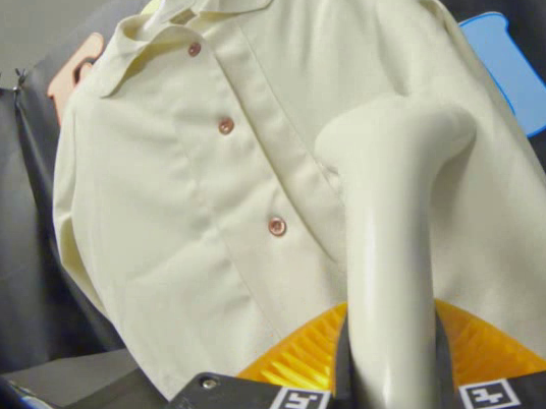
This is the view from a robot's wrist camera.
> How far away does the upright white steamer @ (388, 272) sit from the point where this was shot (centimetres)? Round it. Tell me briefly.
The z-distance from the camera to the upright white steamer @ (388, 272) is 11 centimetres.
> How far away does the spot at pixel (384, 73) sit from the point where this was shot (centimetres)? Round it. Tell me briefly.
The z-distance from the camera to the spot at pixel (384, 73) is 23 centimetres.
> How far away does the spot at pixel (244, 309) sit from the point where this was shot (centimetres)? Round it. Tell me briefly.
The z-distance from the camera to the spot at pixel (244, 309) is 24 centimetres.
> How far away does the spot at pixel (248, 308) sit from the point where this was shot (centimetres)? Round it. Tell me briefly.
The z-distance from the camera to the spot at pixel (248, 308) is 24 centimetres.
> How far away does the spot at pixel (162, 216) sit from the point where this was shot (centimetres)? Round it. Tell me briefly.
The z-distance from the camera to the spot at pixel (162, 216) is 27 centimetres.
